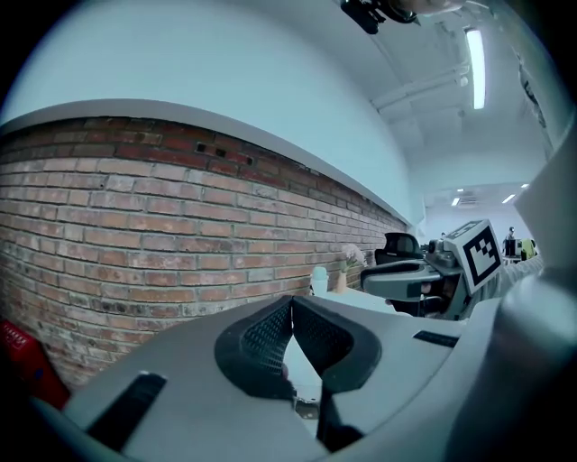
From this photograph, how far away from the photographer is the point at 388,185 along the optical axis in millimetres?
1058

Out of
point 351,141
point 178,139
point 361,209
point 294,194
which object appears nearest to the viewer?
point 178,139

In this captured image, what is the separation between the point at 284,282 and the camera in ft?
1.956

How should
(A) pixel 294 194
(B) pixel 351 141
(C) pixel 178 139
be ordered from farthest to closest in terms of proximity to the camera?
1. (B) pixel 351 141
2. (A) pixel 294 194
3. (C) pixel 178 139

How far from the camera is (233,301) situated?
462 mm

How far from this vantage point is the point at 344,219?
876 mm

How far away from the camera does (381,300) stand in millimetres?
602

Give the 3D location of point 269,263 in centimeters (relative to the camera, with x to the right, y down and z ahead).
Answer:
(-8.2, 14.1, 55.5)

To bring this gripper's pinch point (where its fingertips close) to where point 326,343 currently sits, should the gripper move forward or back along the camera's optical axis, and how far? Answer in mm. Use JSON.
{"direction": "back", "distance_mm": 49}

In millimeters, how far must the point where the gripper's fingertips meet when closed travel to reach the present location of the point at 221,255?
420

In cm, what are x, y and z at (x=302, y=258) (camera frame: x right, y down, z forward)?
(6.8, 13.9, 65.9)

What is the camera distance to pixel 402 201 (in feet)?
4.598

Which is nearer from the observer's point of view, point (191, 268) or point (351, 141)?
point (191, 268)

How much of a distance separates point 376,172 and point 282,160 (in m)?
0.779

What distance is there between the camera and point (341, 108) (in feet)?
2.179

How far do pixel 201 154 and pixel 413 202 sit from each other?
2940mm

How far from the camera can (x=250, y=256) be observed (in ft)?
1.673

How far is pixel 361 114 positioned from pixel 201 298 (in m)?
1.545

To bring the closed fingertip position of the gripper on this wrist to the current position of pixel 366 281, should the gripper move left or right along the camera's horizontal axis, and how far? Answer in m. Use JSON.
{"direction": "right", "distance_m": 0.093}

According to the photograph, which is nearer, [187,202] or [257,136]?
[187,202]

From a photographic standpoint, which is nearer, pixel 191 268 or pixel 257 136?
pixel 191 268

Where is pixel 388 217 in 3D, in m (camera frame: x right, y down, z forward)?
(1.215, -0.163, 1.450)

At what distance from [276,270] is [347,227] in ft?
1.934

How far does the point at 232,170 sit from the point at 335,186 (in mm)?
627

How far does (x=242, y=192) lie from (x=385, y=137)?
1680 mm

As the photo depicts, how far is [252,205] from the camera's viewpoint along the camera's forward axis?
1.707ft

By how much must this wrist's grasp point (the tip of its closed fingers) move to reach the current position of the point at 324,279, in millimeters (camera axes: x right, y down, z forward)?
(157, 176, 496)
